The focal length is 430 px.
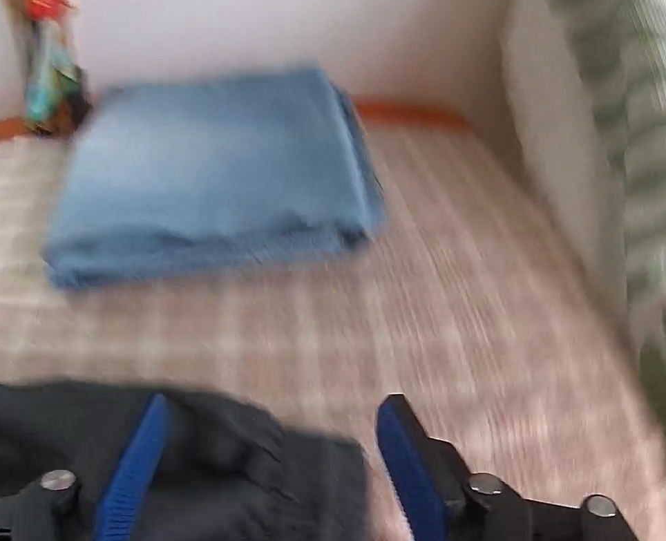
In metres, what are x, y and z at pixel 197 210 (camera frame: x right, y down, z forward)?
(-0.092, -0.042, 0.281)

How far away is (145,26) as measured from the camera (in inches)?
15.11

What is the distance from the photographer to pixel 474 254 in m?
0.340

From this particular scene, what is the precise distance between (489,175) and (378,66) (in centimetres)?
18.7

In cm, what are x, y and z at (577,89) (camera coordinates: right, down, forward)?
(25.2, -17.8, 34.8)

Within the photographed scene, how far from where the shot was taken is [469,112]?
1.770 feet

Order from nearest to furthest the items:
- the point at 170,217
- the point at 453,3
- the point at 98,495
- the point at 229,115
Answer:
the point at 98,495 → the point at 170,217 → the point at 229,115 → the point at 453,3

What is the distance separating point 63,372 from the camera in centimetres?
21.6

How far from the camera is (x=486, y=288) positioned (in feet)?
1.037

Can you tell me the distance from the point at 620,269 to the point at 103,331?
419 mm

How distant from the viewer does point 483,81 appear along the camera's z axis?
0.507m

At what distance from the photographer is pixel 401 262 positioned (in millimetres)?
321

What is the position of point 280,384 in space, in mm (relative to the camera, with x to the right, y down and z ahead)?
(-29, 65, 237)

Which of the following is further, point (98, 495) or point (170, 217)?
point (170, 217)

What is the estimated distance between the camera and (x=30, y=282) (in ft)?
0.832

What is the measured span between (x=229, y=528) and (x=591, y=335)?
300 mm

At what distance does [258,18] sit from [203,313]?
1.125ft

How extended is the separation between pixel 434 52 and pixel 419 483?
1.685ft

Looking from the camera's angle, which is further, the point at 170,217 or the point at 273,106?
the point at 273,106

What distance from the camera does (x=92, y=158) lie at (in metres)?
0.303

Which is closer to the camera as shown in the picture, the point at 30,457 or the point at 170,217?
the point at 30,457

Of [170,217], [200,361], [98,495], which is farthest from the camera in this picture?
[170,217]

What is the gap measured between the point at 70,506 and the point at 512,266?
34.7 cm
